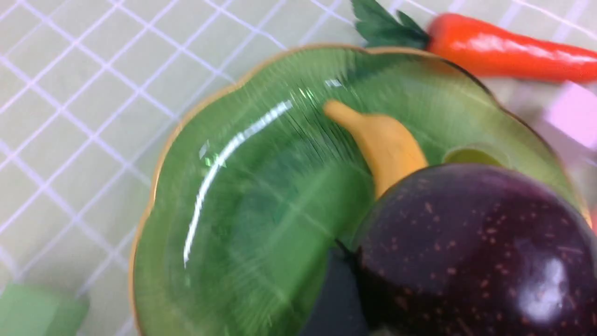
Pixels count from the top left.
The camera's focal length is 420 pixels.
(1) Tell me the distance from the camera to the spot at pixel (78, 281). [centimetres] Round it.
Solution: 28 cm
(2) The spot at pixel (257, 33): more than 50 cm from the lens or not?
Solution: no
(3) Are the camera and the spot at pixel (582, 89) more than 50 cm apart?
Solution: no
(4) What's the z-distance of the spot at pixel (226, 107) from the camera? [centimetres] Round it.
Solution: 27 cm
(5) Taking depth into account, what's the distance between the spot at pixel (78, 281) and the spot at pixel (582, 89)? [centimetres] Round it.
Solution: 34 cm
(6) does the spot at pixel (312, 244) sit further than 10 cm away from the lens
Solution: yes
